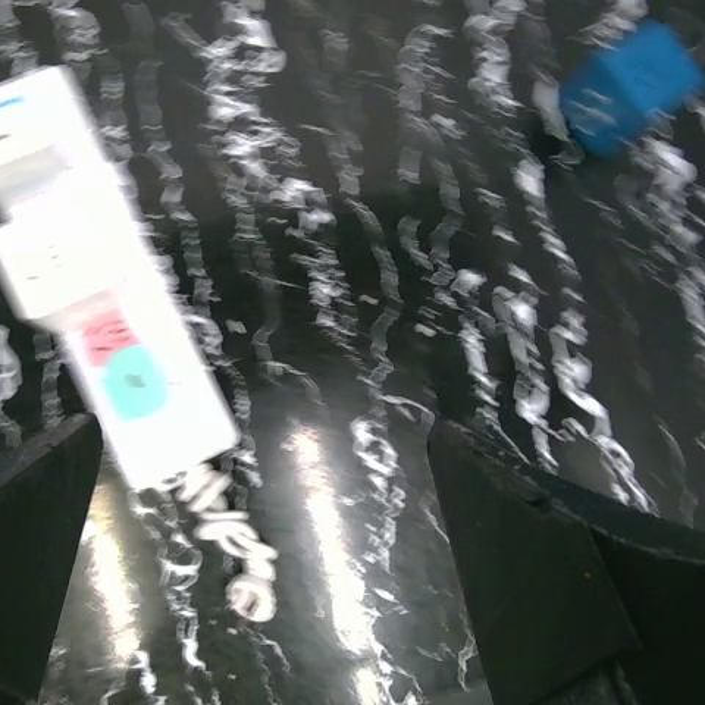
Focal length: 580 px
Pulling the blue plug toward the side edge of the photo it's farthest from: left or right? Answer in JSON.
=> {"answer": "left"}
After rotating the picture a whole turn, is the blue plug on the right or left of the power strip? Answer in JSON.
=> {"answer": "right"}
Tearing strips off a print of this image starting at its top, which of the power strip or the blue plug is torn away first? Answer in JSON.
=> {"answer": "the blue plug"}
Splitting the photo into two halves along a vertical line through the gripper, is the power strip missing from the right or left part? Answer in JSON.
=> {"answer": "right"}
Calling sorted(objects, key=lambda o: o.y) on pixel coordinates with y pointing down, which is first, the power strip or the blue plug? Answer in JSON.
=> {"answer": "the blue plug"}
